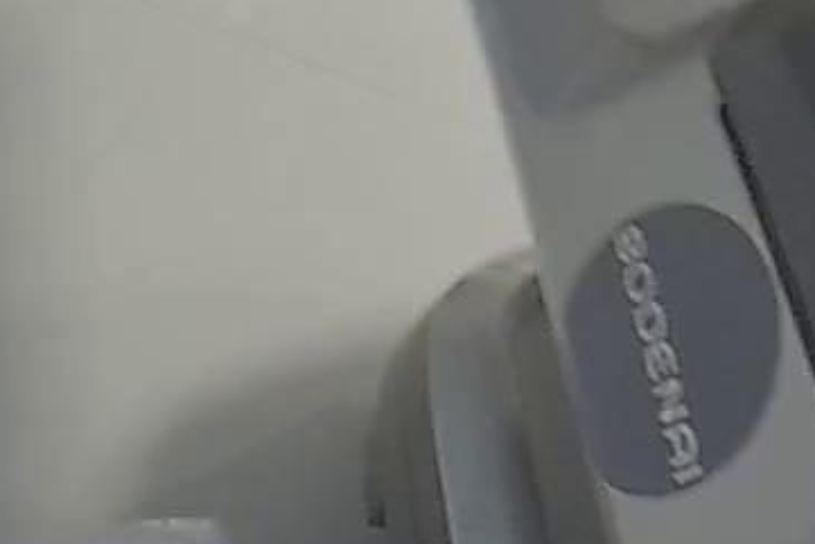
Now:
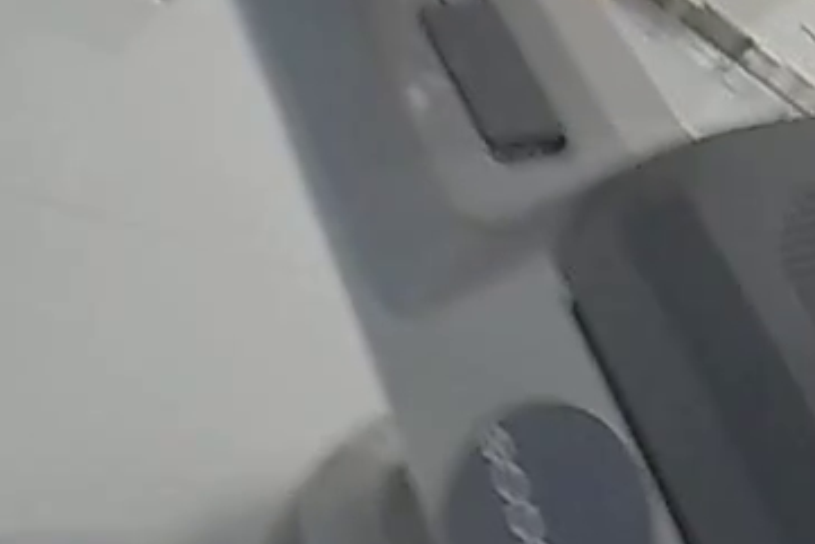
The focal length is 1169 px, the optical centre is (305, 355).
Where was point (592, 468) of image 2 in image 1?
[724, 272]
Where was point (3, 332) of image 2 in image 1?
[157, 146]
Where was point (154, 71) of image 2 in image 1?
out of view
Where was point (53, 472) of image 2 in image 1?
[193, 285]
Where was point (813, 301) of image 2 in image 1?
out of view
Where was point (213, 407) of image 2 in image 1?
[357, 242]
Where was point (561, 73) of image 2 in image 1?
out of view
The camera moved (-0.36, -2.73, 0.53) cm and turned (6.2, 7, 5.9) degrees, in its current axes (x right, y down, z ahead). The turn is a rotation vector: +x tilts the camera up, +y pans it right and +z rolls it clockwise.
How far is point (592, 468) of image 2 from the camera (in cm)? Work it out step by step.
In image 1: (724, 272)
Lens distortion: too large to triangulate
Depth ~ 29.2 cm
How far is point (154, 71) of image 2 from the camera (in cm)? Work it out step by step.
In image 1: out of view, so can't triangulate
Depth ~ 111.6 cm
